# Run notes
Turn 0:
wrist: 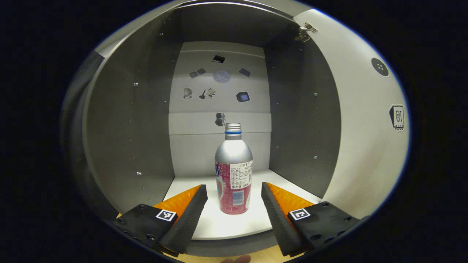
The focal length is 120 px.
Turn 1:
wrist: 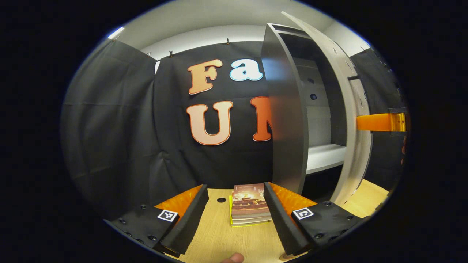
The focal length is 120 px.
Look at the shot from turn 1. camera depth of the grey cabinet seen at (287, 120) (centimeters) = 38.3
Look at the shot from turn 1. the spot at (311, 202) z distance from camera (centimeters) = 7.4
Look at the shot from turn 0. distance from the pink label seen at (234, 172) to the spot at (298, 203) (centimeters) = 10.4
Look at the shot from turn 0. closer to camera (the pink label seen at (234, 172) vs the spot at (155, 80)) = pink label seen at (234, 172)
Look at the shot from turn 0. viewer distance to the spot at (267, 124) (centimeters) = 42.3
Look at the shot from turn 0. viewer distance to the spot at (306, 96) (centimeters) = 24.5
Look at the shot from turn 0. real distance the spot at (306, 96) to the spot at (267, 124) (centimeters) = 20.1
